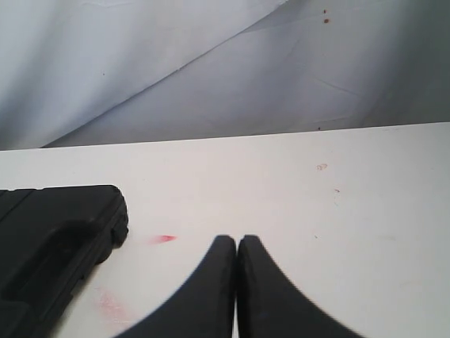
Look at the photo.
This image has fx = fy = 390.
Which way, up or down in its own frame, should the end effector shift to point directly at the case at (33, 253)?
Down
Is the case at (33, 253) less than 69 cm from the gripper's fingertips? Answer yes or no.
Yes
